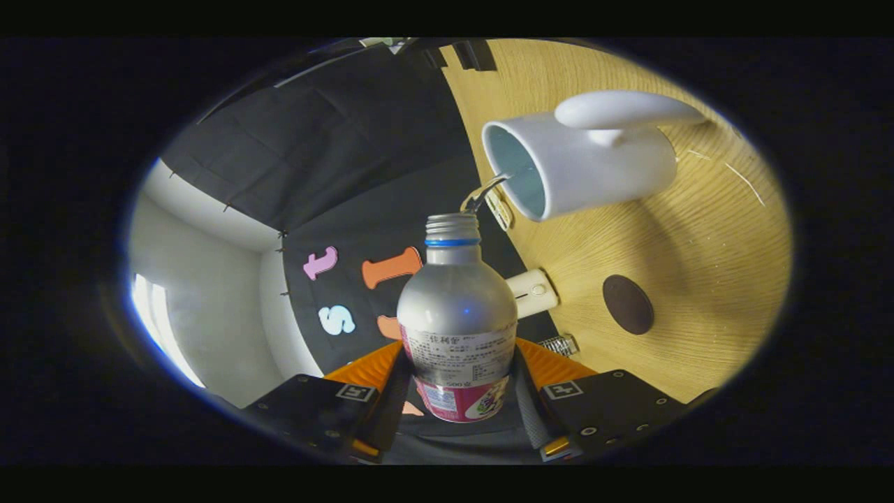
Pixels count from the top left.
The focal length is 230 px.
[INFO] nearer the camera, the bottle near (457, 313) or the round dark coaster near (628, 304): The bottle
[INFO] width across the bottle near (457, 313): 5.9 cm
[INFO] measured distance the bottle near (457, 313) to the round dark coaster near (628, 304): 27.1 cm
